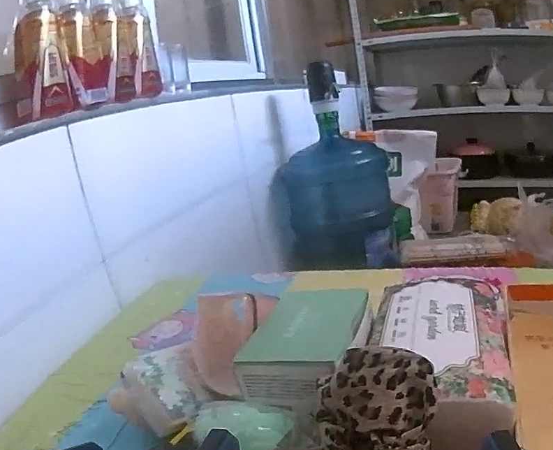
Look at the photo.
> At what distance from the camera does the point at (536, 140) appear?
72.7in
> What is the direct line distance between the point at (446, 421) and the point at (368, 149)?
34.6in
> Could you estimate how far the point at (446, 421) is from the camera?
7.1in
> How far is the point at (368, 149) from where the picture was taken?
39.5in
